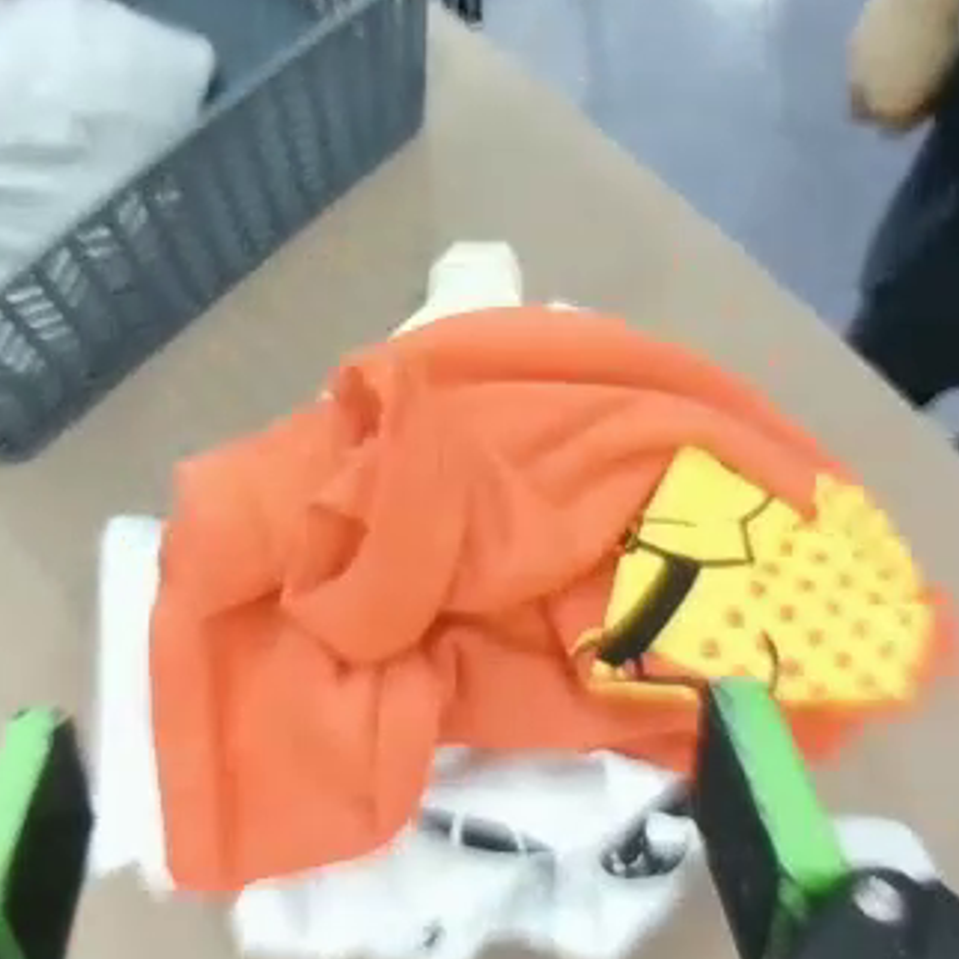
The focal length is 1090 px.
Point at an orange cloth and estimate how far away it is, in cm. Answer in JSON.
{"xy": [391, 561], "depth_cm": 31.2}
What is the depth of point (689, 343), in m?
0.49
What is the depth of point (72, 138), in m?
0.47
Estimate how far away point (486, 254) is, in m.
0.49
